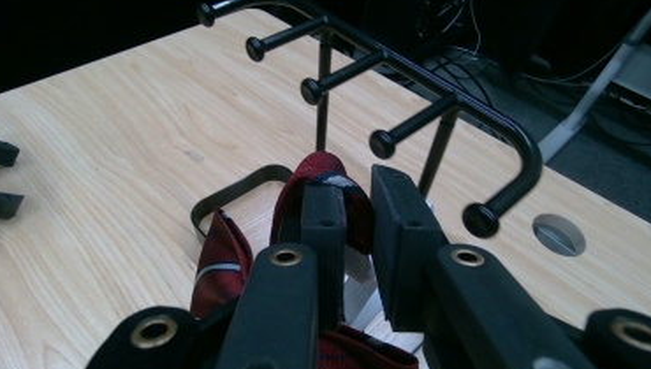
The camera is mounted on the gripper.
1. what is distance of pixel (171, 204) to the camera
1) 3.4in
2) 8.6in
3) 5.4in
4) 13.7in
4) 13.7in
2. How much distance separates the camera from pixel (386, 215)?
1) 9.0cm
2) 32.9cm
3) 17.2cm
1) 9.0cm
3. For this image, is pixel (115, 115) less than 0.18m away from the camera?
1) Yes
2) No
2) No
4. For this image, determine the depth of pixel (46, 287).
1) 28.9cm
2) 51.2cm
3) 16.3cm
1) 28.9cm
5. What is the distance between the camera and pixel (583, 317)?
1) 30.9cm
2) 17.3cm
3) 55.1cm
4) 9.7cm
1) 30.9cm
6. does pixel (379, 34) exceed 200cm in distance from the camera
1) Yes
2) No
2) No
